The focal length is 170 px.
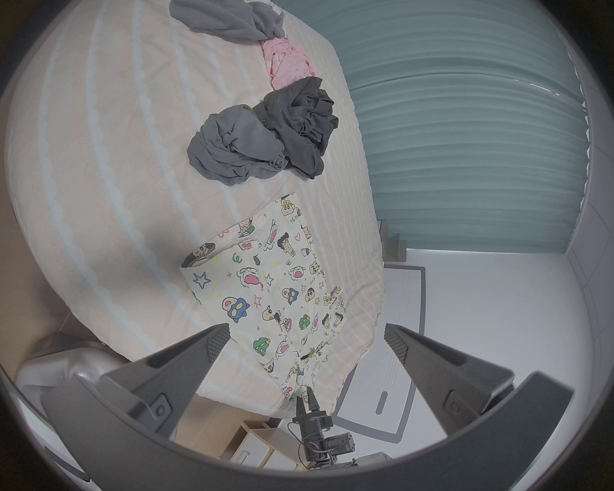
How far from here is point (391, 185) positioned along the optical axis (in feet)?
4.677

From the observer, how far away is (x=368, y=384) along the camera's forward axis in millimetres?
840

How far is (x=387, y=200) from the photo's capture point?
5.086ft

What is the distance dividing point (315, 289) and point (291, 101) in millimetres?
509

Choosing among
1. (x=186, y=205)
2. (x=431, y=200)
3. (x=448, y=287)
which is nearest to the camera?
(x=186, y=205)

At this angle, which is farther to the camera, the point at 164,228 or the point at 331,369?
the point at 331,369

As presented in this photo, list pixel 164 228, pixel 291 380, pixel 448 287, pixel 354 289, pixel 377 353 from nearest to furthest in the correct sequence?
pixel 164 228 → pixel 291 380 → pixel 354 289 → pixel 377 353 → pixel 448 287

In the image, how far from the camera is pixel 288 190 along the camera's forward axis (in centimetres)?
39.7

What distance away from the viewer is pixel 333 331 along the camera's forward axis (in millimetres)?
597

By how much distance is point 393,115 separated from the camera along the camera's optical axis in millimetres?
1010

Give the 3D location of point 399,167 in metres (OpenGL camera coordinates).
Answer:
(0.830, 0.703, -1.275)

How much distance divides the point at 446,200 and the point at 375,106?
3.411ft

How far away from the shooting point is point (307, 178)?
1.526ft

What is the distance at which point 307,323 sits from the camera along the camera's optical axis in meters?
0.476

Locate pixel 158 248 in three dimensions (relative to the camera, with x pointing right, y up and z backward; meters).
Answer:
(-0.195, -0.004, -0.173)

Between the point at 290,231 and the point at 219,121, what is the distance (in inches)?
10.80

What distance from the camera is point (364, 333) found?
2.730 ft

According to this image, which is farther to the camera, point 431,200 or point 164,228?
point 431,200

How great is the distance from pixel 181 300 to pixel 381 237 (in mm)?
1715

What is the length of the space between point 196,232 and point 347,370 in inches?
38.64

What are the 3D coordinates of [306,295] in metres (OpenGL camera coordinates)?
(0.001, -0.148, -0.476)

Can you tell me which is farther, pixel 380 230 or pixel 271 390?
pixel 380 230

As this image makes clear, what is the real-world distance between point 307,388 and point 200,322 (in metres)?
0.413
